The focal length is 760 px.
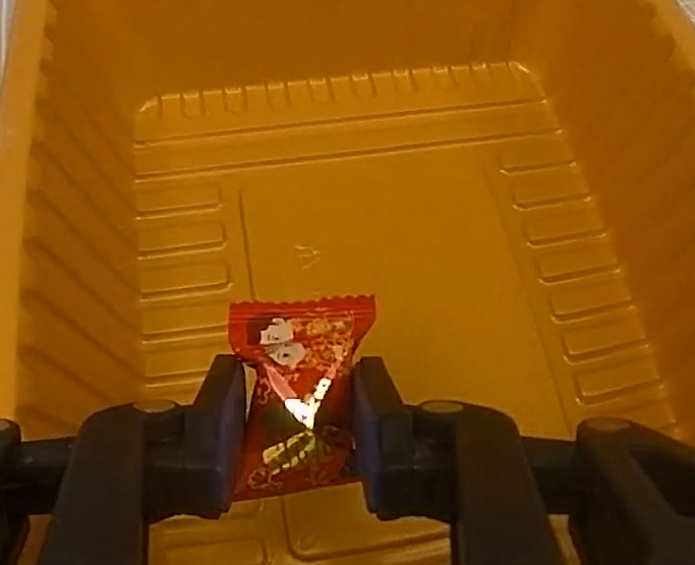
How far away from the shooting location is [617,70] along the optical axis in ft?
0.80

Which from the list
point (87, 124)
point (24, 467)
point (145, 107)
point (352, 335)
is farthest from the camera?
point (145, 107)

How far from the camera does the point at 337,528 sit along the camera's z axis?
0.20 metres

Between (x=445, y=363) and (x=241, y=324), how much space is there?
0.09 m

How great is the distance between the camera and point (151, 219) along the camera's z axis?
9.79 inches

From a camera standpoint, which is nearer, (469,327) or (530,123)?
(469,327)

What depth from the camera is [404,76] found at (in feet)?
0.94

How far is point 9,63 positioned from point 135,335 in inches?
3.52

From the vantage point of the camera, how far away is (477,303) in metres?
0.24

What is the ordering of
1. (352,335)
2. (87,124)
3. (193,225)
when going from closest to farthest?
1. (352,335)
2. (87,124)
3. (193,225)

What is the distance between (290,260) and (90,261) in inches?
2.64

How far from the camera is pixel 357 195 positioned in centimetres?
25.8

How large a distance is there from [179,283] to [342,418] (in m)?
0.11

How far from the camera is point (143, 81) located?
0.871 feet

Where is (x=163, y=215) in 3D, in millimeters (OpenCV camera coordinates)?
(-62, -22, 250)

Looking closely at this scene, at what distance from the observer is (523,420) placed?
220 millimetres

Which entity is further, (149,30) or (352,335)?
(149,30)

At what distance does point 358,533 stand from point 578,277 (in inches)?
4.36

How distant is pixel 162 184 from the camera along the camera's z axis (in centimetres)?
25.6

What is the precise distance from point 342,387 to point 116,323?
89 millimetres

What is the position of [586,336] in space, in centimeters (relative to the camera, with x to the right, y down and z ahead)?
(7.6, 1.8, 23.4)

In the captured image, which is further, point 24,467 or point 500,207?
point 500,207

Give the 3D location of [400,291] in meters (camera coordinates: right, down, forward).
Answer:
(0.017, 0.003, 0.240)
